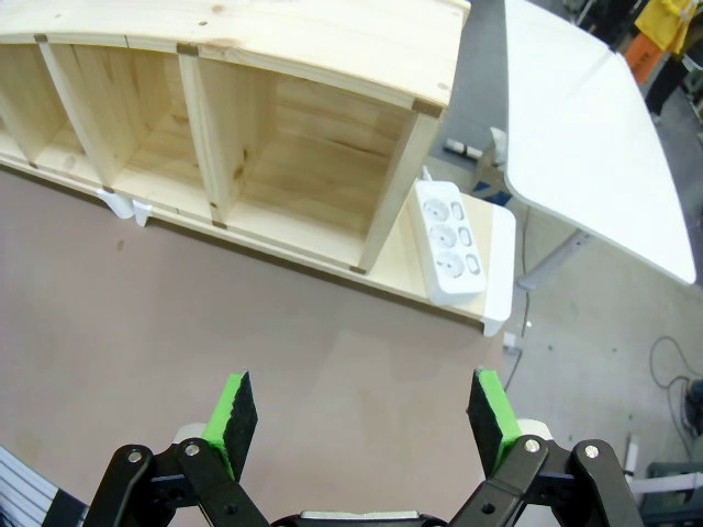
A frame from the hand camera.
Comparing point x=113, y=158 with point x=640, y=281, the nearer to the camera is point x=113, y=158.
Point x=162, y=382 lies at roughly 18.0 inches from the camera.
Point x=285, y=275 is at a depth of 21.6 inches.
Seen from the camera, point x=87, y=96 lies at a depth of 14.4 inches.
